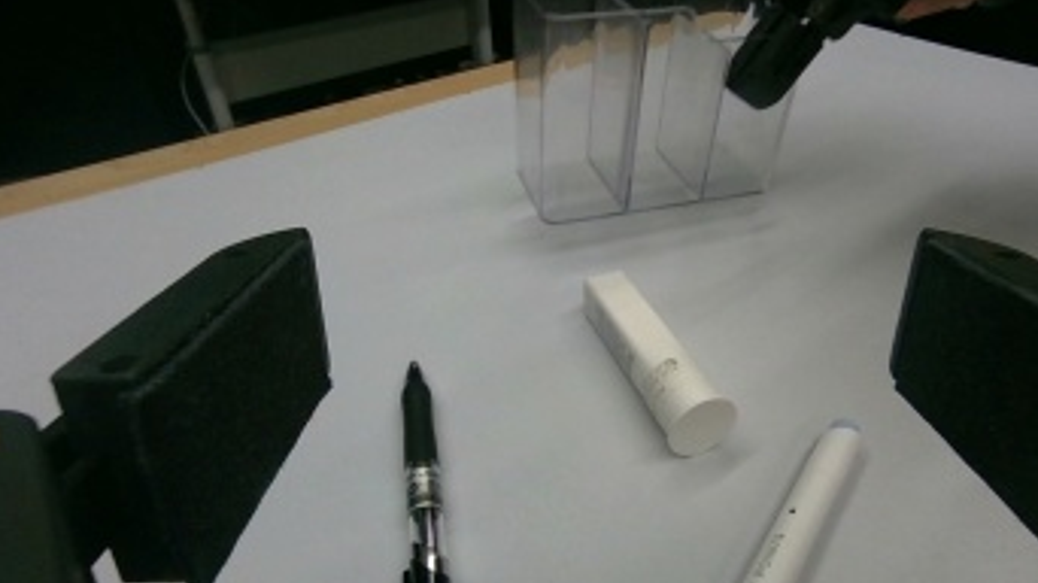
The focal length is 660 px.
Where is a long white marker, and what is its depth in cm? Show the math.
Pixel: (787, 532)
Endpoints: (769, 533), (813, 554)
Apparent span = sqrt((813 - 769)**2 + (554 - 533)**2) = 49 px
True span ~ 1.4 cm
Depth = focal length * true span / apparent span = 660 * 1.4 / 49 = 18.9 cm
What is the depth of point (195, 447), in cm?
6.8
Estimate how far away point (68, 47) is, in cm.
152.7
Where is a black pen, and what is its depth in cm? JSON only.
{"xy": [417, 487], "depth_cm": 21.7}
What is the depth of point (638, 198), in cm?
35.0
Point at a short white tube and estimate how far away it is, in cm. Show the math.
Pixel: (660, 359)
Endpoints: (629, 380), (676, 341)
Apparent span = sqrt((676 - 629)**2 + (380 - 341)**2) = 61 px
True span ~ 2.3 cm
Depth = focal length * true span / apparent span = 660 * 2.3 / 61 = 24.9 cm
